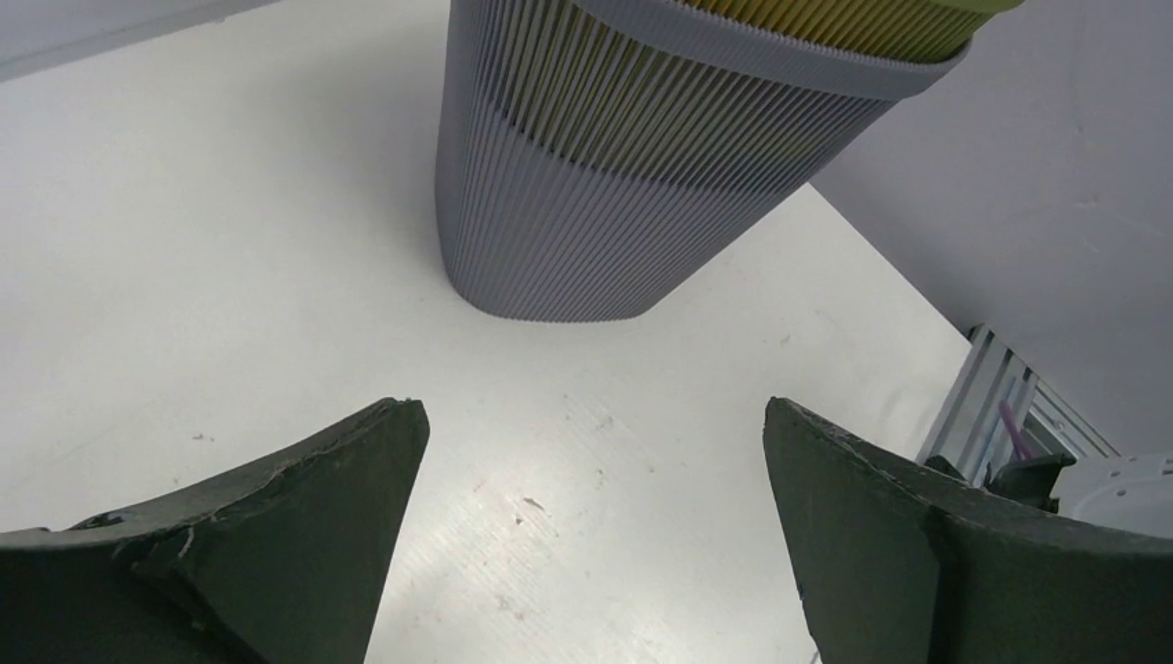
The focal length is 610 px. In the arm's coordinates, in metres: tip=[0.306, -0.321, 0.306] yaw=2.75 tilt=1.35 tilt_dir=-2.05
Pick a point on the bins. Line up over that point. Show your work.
Bins: pixel (595, 222)
Going straight down, the gripper lands at: (431, 570)
Offset right in the picture ≈ 0.051 m
Offset up in the picture ≈ 0.173 m
Picture right, in the arm's axes = (cos(yaw), sin(yaw)) = (cos(2.75), sin(2.75)) = (-0.924, 0.382)
Picture up, in the arm's axes = (-sin(yaw), cos(yaw)) = (-0.382, -0.924)
Move = offset right × picture right + offset up × picture up = 0.051 × (-0.924, 0.382) + 0.173 × (-0.382, -0.924) = (-0.113, -0.140) m
Goal = tip + move = (0.306, -0.321) + (-0.113, -0.140) = (0.193, -0.461) m
Length of the move = √((-0.113)² + (-0.140)²) = 0.180 m
Lined up already (within 0.02 m)? 0.180 ≥ 0.02, so no
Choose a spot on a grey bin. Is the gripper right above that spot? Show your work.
Grey bin: pixel (621, 180)
Going straight down, the gripper lands at: (431, 570)
Offset right in the picture ≈ 0.049 m
Offset up in the picture ≈ 0.169 m
Picture right, in the arm's axes = (cos(yaw), sin(yaw)) = (cos(2.75), sin(2.75)) = (-0.924, 0.382)
Picture up, in the arm's axes = (-sin(yaw), cos(yaw)) = (-0.382, -0.924)
Move = offset right × picture right + offset up × picture up = 0.049 × (-0.924, 0.382) + 0.169 × (-0.382, -0.924) = (-0.110, -0.137) m
Goal = tip + move = (0.306, -0.321) + (-0.110, -0.137) = (0.196, -0.458) m
Length of the move = √((-0.110)² + (-0.137)²) = 0.176 m
Lined up (within 0.02 m)? 0.176 ≥ 0.02, so no
